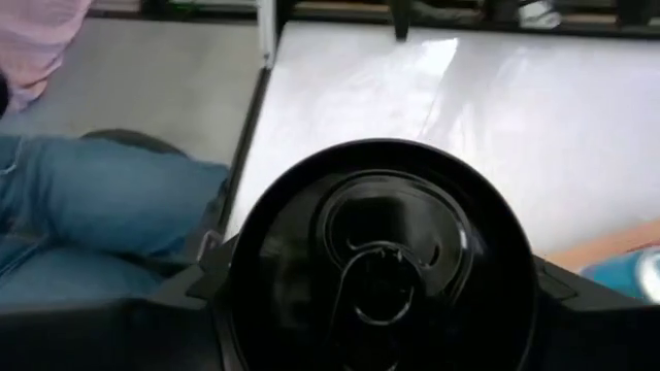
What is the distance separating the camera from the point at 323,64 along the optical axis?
1.815ft

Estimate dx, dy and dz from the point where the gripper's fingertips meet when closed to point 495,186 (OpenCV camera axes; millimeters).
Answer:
(211, -17, 335)

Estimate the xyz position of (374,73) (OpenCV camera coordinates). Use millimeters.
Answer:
(75, -178, 538)

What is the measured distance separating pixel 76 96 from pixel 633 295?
2.16 metres

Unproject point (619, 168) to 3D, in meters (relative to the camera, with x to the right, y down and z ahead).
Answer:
(0.385, -0.022, 0.441)

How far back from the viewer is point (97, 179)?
59.6 centimetres

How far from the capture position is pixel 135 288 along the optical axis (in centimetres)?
56.9

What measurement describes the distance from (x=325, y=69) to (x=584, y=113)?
1.273 ft

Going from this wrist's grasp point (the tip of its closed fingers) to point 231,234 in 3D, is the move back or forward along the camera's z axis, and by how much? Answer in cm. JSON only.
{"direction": "forward", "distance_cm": 33.6}

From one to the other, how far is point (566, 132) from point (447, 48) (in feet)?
0.72

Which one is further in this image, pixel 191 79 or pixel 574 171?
pixel 191 79

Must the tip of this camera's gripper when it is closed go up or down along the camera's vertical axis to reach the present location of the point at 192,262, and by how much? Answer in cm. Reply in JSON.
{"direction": "down", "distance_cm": 7.0}

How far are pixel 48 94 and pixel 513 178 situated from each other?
2172 mm

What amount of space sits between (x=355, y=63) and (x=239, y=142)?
227mm

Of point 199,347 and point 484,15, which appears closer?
point 199,347

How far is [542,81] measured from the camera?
0.51 metres

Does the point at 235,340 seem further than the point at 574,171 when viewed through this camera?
No

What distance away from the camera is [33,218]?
56.6cm

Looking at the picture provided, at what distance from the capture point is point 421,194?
77 millimetres

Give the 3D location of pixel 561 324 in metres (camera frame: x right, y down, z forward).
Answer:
(0.045, 0.027, 0.064)

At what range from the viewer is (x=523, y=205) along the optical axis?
431 millimetres

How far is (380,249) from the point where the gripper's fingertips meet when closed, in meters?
0.04

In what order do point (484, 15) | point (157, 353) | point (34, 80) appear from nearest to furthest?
point (157, 353), point (484, 15), point (34, 80)

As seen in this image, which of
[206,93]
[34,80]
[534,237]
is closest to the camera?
[534,237]

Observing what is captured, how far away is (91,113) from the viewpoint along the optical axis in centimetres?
164.3

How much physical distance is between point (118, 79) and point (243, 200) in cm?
167.5

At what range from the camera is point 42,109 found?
1.69 metres
